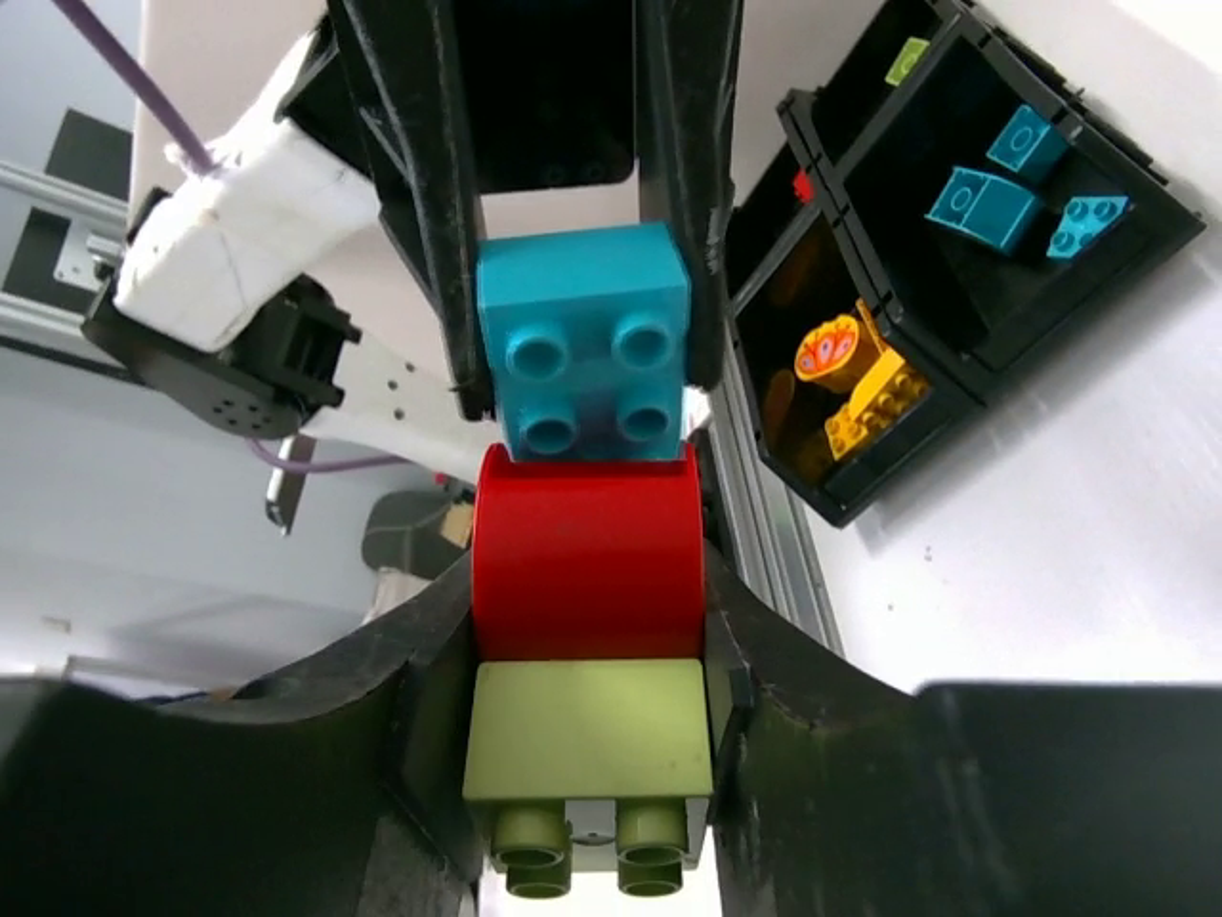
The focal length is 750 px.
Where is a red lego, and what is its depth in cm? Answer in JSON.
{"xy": [587, 549], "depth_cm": 10.6}
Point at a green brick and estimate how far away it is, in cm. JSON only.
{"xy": [562, 730], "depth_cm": 9.7}
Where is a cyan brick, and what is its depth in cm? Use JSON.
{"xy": [583, 310], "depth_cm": 11.1}
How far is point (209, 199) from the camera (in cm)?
31.2
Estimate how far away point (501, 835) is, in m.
0.09
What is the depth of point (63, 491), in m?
2.53
